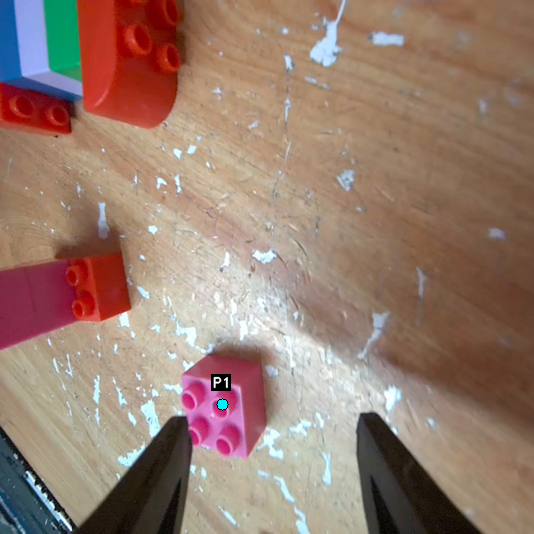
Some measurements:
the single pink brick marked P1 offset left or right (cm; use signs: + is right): -2.3
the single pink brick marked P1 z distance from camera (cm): 12.8
